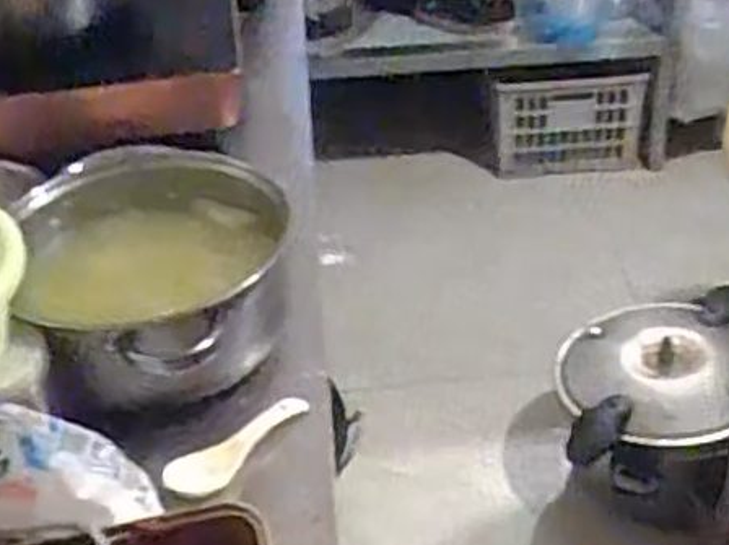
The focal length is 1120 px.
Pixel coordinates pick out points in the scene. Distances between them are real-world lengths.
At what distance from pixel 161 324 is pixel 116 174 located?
19.3 cm

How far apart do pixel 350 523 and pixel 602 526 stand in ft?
1.265

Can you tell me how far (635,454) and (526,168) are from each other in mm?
1074

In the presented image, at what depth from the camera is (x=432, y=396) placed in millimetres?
2003

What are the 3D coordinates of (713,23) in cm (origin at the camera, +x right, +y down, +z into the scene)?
(75.4, -53.9, 238.2)

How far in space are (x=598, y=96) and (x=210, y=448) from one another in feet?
6.177

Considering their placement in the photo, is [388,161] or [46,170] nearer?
[46,170]

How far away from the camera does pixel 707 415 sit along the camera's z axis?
1620 mm

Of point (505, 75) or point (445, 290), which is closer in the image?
point (445, 290)

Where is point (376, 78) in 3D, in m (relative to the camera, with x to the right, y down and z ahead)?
(0.028, -0.417, 2.435)

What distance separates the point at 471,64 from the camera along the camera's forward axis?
247.5 cm

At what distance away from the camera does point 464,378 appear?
2050 millimetres

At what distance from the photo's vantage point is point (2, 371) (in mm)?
789

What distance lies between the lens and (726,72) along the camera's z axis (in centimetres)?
252.7

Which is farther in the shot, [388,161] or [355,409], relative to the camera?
[388,161]

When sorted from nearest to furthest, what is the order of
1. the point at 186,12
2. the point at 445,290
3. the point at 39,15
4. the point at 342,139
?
the point at 39,15 < the point at 186,12 < the point at 445,290 < the point at 342,139

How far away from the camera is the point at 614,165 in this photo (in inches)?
101.35

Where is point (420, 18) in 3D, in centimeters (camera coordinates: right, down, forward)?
(12.1, -54.2, 240.5)

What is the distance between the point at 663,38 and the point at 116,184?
70.00 inches

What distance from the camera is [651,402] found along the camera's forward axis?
1.659 m

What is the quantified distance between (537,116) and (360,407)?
92.0 centimetres

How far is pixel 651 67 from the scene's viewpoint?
96.82 inches

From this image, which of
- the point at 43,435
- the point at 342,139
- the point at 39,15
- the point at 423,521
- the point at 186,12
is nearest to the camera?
the point at 43,435
